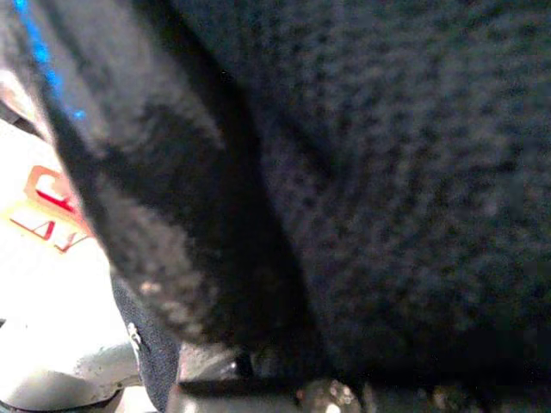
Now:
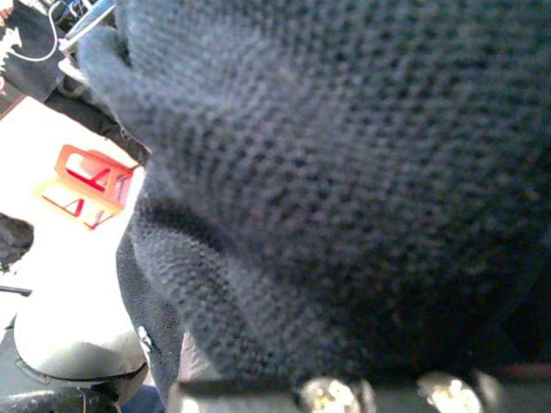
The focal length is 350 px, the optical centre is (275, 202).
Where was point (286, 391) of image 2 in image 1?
on the gripper
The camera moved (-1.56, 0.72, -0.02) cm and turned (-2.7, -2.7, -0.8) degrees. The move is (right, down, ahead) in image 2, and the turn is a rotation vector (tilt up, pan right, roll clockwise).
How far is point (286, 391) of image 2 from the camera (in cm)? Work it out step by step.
Same point in image 1: it moves with the camera, so can't triangulate
Depth ~ 6.0 cm
